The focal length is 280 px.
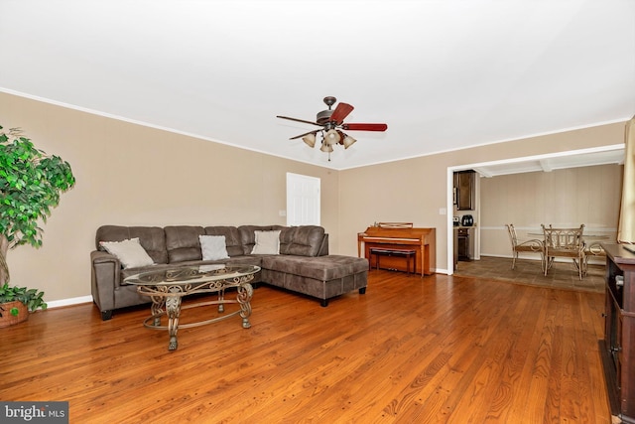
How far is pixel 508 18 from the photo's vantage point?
6.29 ft

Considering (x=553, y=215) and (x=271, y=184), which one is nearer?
(x=271, y=184)

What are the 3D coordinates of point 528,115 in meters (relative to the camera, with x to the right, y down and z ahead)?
(2.77, -1.26, 3.68)

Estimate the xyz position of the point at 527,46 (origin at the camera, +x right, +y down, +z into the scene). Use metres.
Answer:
(1.66, -1.31, 2.22)

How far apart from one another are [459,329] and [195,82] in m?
3.54

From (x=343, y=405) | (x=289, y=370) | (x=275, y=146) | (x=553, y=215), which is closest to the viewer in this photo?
(x=343, y=405)

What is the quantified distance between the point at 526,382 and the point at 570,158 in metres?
5.86

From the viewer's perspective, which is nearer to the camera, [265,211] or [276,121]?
[276,121]

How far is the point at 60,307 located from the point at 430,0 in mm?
4724

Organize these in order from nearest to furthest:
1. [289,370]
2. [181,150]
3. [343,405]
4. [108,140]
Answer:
[343,405] < [289,370] < [108,140] < [181,150]

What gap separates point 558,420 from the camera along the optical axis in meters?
1.45

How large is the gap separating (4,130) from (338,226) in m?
5.98

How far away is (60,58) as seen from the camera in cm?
246

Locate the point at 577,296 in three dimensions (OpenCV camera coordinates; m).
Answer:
(3.51, 1.14, 3.78)

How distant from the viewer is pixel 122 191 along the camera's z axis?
12.6 ft

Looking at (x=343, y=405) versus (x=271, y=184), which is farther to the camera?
(x=271, y=184)

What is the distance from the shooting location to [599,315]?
300 cm

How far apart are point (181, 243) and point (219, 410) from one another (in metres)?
2.97

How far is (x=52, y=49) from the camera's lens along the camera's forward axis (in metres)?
2.33

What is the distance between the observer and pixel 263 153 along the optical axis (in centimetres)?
563

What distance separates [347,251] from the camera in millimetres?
7199

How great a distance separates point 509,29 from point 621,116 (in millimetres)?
3158

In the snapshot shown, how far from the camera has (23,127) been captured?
3186 mm
